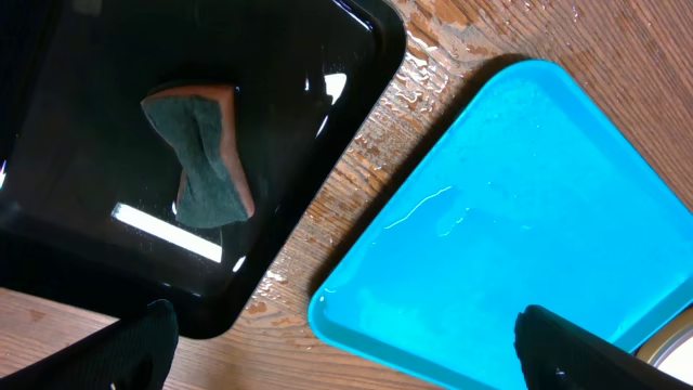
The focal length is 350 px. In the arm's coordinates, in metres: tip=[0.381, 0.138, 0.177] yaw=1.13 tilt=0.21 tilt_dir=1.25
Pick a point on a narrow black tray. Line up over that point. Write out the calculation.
Narrow black tray: at (314, 119)
Going straight down, the gripper lands at: (297, 140)
Offset right in the picture ≈ 0.013 m
Offset up in the picture ≈ 0.015 m
Picture right, in the arm's axes = (cos(yaw), sin(yaw)) = (cos(1.13), sin(1.13)) = (0.427, 0.904)
Picture up, in the arm's axes = (-sin(yaw), cos(yaw)) = (-0.904, 0.427)
Move = offset right × picture right + offset up × picture up = 0.013 × (0.427, 0.904) + 0.015 × (-0.904, 0.427) = (-0.008, 0.018) m
Target = tip + move = (0.381, 0.138) + (-0.008, 0.018) = (0.373, 0.156) m
Length of the move = √((-0.008)² + 0.018²) = 0.01970 m
Already lined up (within 0.02 m)? 0.01970 < 0.02, so yes
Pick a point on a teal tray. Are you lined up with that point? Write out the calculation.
Teal tray: at (520, 217)
Going straight down, the gripper lands at: (297, 140)
Offset right in the picture ≈ 0.201 m
Offset up in the picture ≈ -0.082 m
Picture right, in the arm's axes = (cos(yaw), sin(yaw)) = (cos(1.13), sin(1.13)) = (0.427, 0.904)
Picture up, in the arm's axes = (-sin(yaw), cos(yaw)) = (-0.904, 0.427)
Move = offset right × picture right + offset up × picture up = 0.201 × (0.427, 0.904) + (-0.082) × (-0.904, 0.427) = (0.160, 0.147) m
Target = tip + move = (0.381, 0.138) + (0.160, 0.147) = (0.541, 0.285) m
Length of the move = √(0.160² + 0.147²) = 0.217 m
Lined up (within 0.02 m)? 0.217 ≥ 0.02, so no
